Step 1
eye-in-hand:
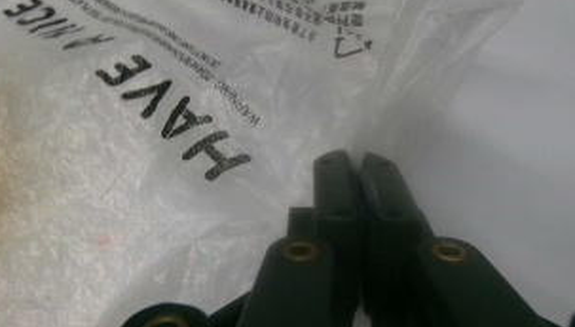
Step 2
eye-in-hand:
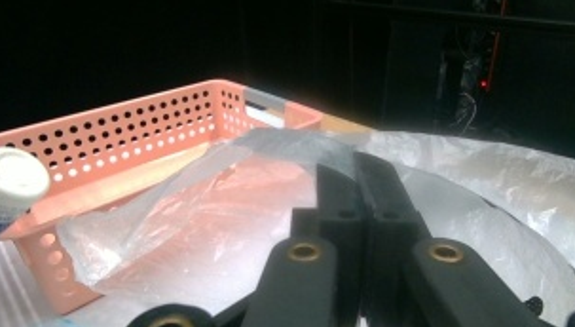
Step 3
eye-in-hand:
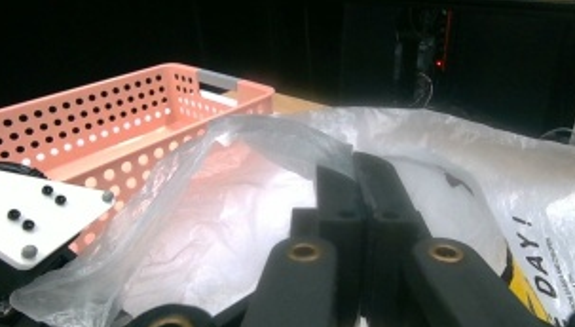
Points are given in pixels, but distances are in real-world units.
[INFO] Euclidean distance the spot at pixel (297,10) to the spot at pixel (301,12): 0.014 m
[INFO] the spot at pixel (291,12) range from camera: 1.411 m
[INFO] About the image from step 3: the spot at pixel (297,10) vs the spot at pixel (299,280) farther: The spot at pixel (297,10)
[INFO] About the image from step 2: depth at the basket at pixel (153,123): 0.524 m
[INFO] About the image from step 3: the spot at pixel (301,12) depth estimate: 1.407 m
